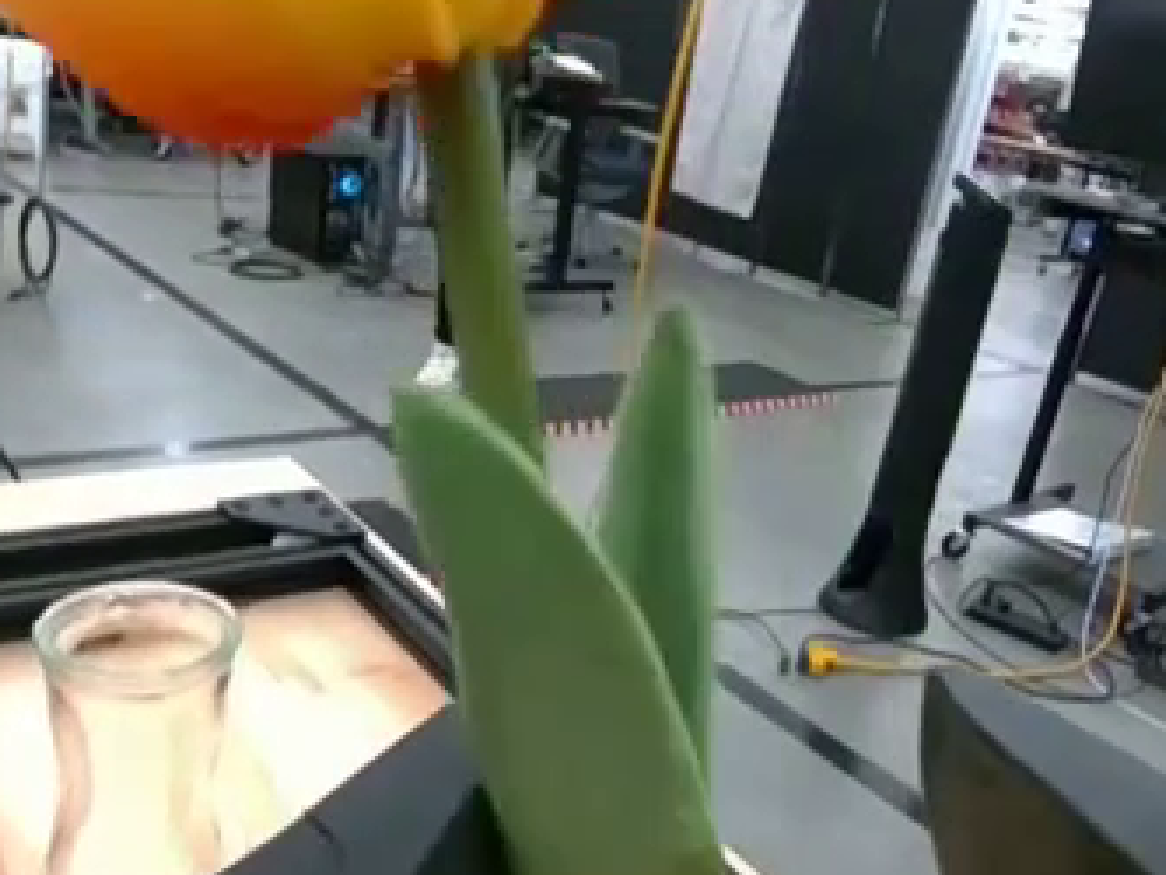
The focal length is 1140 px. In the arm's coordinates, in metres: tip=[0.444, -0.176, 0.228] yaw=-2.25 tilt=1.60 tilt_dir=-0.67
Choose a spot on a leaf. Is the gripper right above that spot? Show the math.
Leaf: pixel (544, 799)
Going straight down, the gripper lands: below the picture
Offset right in the picture ≈ -0.018 m
Offset up in the picture ≈ -0.029 m (measured in the arm's xy plane; from this camera angle, the point appears above the landing spot)
Picture right, in the arm's axes = (cos(yaw), sin(yaw)) = (cos(-2.25), sin(-2.25)) = (-0.628, -0.778)
Picture up, in the arm's axes = (-sin(yaw), cos(yaw)) = (0.778, -0.628)
Move = offset right × picture right + offset up × picture up = -0.018 × (-0.628, -0.778) + (-0.029) × (0.778, -0.628) = (-0.011, 0.032) m
Goal = tip + move = (0.444, -0.176) + (-0.011, 0.032) = (0.433, -0.144) m
Distance to move = √((-0.011)² + 0.032²) = 0.034 m
Lined up (within 0.02 m)? 0.034 ≥ 0.02, so no
